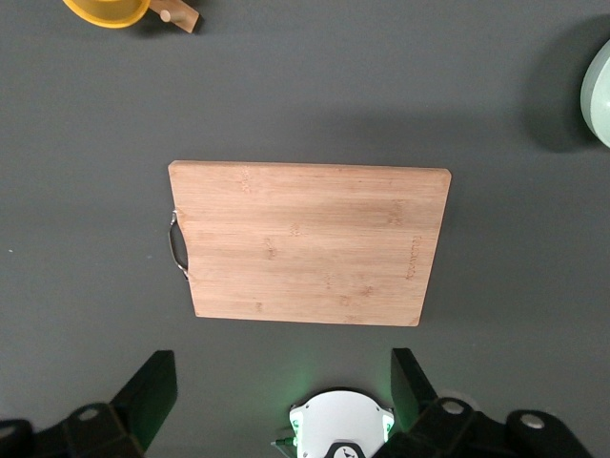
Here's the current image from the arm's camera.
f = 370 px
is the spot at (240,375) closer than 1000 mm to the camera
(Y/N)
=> Y
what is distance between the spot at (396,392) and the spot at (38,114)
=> Around 48.7 cm, point to point.
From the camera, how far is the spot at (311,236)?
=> The depth is 47.1 cm.
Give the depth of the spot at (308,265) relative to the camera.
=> 49.4 cm, roughly.
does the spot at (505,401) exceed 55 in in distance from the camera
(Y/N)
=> N
